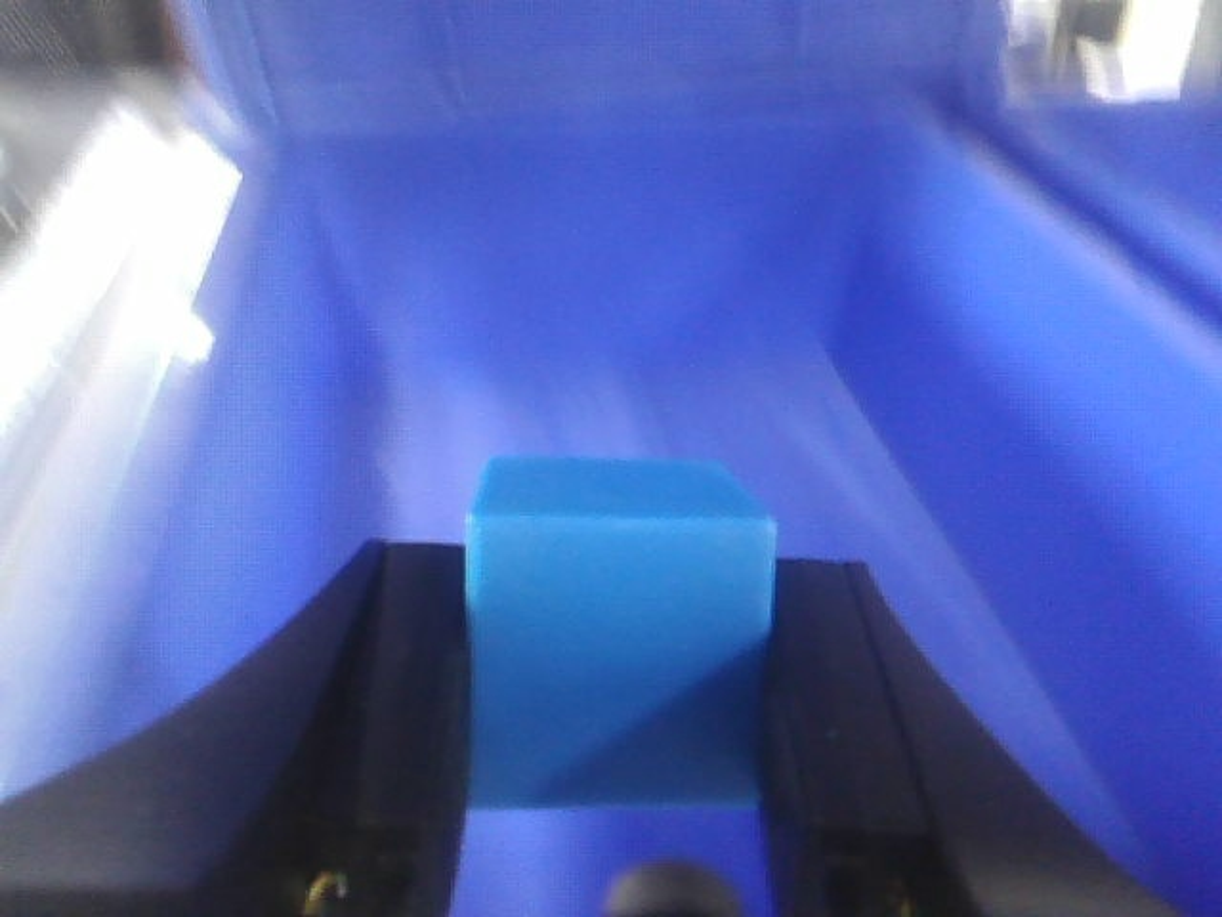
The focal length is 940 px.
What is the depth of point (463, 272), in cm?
53.7
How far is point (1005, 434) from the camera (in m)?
0.43
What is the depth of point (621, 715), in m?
0.10
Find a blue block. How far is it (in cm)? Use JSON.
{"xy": [621, 574], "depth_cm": 9.8}
